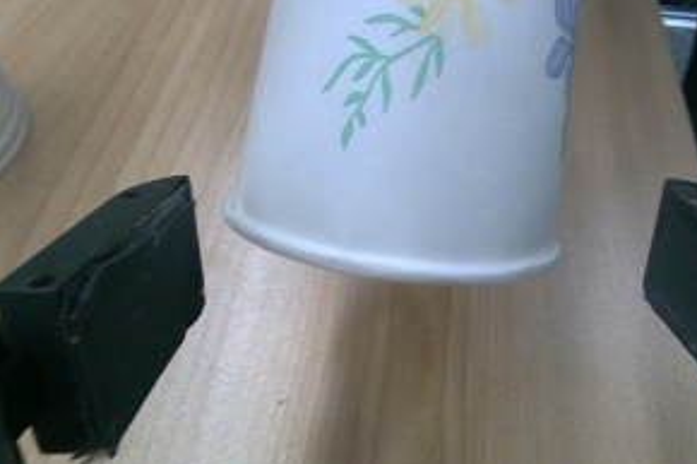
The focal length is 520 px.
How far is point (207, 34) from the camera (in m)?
0.229
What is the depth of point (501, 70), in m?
0.085
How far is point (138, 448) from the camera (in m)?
0.138
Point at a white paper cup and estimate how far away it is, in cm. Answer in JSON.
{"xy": [419, 102], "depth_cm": 8.3}
